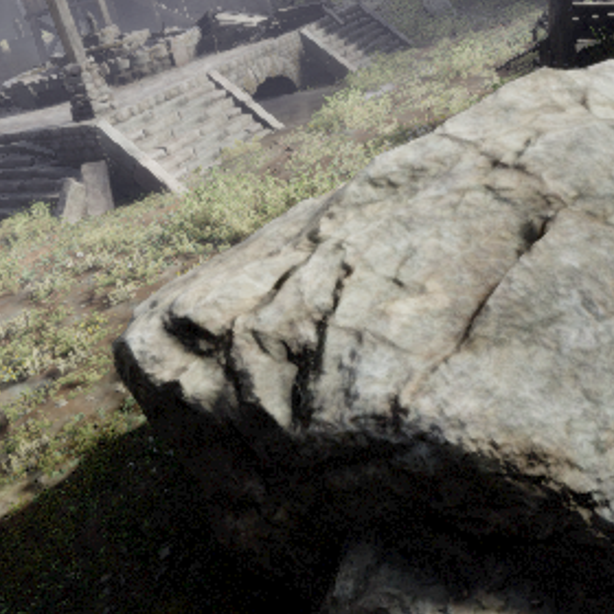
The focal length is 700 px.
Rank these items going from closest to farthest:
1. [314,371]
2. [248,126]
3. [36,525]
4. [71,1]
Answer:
[314,371] → [36,525] → [248,126] → [71,1]

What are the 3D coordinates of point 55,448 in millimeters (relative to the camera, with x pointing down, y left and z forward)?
(1316, 2461, 7366)

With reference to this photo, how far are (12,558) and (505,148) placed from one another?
16.8 ft

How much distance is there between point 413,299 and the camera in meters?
4.68

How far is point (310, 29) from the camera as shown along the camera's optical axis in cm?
1977

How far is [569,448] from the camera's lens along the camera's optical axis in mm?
3973

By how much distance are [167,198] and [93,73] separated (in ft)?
12.0

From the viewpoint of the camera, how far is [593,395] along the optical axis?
13.7ft

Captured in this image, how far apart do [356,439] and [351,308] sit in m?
0.93

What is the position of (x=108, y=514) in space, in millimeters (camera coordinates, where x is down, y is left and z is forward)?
(1600, 1588, 6115)

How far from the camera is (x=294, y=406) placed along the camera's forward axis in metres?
4.39

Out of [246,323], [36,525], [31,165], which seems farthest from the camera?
[31,165]

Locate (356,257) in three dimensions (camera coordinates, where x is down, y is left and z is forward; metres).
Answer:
(-0.37, -0.35, 4.97)

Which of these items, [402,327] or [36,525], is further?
[36,525]

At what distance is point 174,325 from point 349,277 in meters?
1.23

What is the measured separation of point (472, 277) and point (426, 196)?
36.1 inches

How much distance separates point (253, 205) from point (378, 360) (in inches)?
353

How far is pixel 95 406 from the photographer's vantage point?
783cm

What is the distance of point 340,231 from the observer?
5.30m

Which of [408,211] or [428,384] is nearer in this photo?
[428,384]

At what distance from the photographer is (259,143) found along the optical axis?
606 inches

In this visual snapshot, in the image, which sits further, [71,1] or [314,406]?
[71,1]

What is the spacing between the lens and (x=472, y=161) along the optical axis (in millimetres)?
5628
